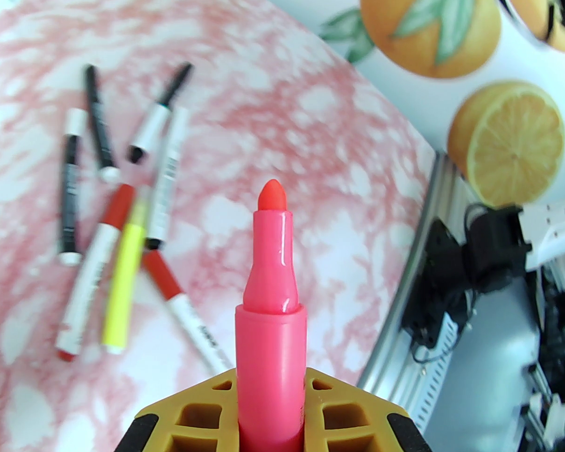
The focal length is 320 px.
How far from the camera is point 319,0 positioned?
487 millimetres

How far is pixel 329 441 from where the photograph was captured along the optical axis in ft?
0.181

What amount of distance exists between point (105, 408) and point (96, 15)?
44.9 centimetres

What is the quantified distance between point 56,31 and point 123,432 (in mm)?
438

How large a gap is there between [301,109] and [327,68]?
0.141m

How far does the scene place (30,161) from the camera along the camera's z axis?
19.9 centimetres

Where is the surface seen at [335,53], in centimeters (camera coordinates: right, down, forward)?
(10.0, -31.7, 51.0)

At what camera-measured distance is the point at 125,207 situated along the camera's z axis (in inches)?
8.71

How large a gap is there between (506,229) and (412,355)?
0.181 m

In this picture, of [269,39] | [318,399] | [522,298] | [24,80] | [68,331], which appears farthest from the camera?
[522,298]

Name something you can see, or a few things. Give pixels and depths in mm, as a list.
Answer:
- pink pen [270, 321]: 57 mm

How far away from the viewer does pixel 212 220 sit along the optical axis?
0.270 m

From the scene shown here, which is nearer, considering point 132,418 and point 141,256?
point 132,418

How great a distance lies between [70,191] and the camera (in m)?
0.200

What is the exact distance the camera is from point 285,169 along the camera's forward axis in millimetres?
333

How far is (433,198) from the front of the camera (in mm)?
471

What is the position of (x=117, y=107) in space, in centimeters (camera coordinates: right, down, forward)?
(-16.1, -11.6, 26.1)

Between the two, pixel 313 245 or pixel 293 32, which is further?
pixel 293 32
